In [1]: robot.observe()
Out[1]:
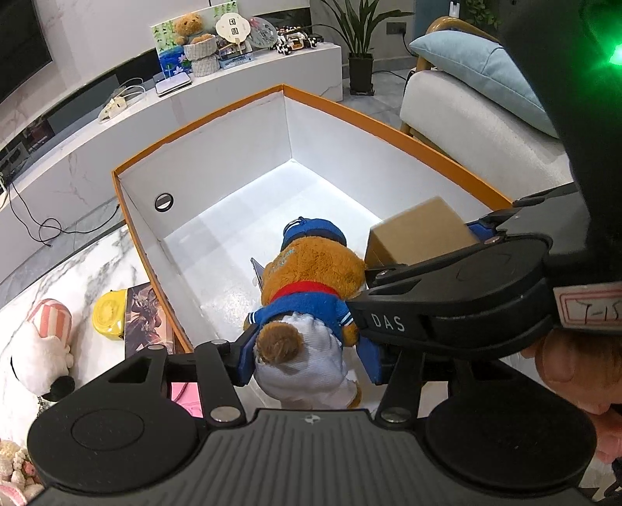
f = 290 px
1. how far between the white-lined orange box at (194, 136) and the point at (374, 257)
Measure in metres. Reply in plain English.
It comes to 0.226 m.
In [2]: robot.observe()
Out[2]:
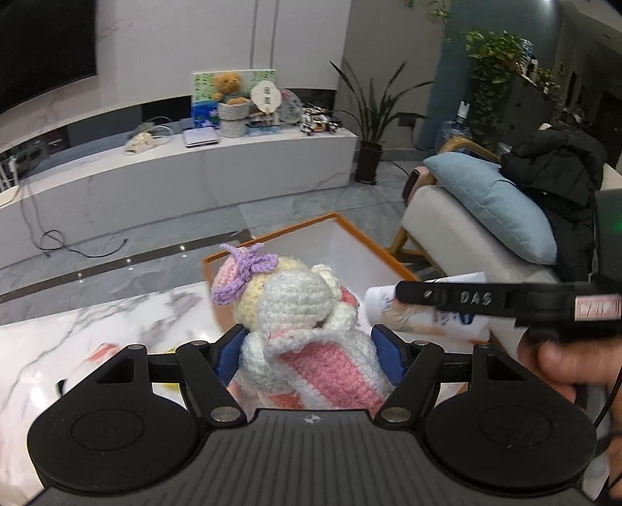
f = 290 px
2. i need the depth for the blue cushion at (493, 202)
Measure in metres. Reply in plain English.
0.588 m or so.
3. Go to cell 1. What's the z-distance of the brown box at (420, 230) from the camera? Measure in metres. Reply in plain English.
Depth: 0.161 m.
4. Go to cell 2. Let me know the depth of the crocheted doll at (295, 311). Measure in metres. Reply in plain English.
Roughly 0.112 m.
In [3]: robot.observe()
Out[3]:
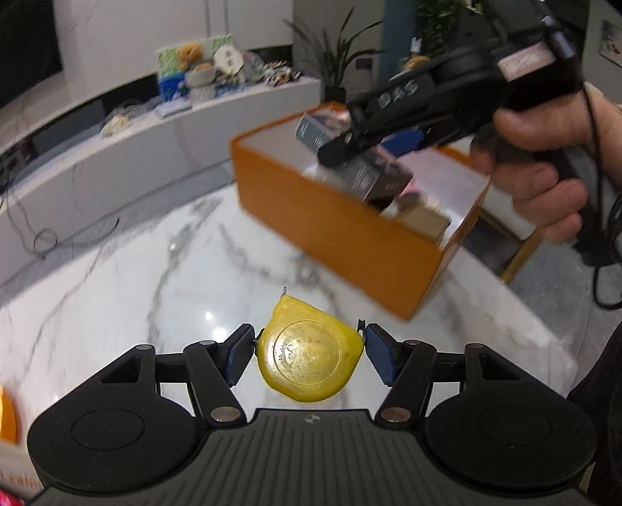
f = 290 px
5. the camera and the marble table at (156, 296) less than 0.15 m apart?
no
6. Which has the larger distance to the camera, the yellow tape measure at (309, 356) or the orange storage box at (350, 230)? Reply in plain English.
The orange storage box is farther.
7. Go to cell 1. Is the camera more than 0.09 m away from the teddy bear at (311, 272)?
yes
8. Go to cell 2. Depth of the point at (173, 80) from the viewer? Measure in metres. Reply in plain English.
Estimated at 1.015 m.
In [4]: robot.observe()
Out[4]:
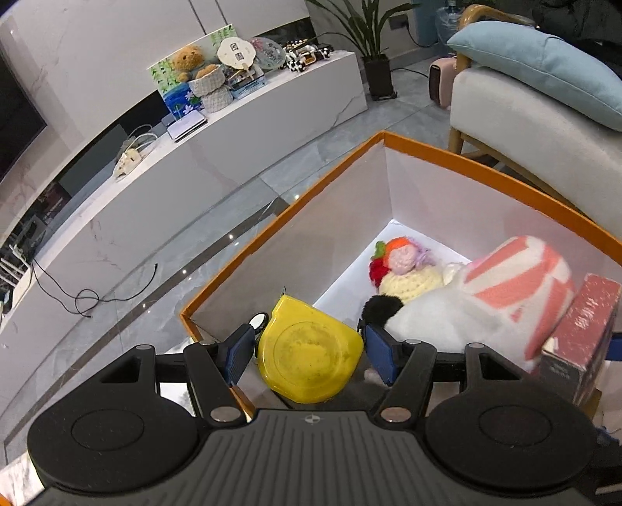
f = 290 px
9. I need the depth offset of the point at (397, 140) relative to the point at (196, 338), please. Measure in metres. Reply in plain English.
It's 0.065 m farther away.
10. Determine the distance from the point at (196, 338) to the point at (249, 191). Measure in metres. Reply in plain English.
Roughly 1.029 m in a straight line.
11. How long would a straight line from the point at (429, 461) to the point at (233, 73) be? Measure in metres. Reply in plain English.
1.237 m or so.
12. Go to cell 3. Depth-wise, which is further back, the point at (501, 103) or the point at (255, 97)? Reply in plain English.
The point at (255, 97) is further away.
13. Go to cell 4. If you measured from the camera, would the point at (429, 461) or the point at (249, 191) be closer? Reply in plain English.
The point at (429, 461) sits closer.
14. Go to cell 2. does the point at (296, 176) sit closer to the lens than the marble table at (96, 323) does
no
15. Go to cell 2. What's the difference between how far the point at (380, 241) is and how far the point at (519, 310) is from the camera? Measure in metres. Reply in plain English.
About 1.142 m further away.
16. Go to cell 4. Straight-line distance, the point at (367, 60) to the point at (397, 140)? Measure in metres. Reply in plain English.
~1.267 m
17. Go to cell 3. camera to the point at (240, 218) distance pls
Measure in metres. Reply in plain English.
0.424 m.
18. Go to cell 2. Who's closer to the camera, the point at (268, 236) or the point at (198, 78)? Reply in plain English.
The point at (268, 236) is nearer.
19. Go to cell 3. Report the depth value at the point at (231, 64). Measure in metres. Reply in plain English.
Approximately 1.143 m.
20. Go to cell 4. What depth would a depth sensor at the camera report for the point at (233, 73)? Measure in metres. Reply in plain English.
Looks like 0.948 m.
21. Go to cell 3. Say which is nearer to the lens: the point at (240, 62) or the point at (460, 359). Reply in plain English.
I'd say the point at (460, 359).
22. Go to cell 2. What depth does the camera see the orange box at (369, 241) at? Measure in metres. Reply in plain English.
Somewhere near 0.398 m.
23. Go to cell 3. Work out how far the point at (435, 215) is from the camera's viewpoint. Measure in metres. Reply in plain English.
Estimated at 0.367 m.
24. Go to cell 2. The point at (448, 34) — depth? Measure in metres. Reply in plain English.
Roughly 1.308 m.
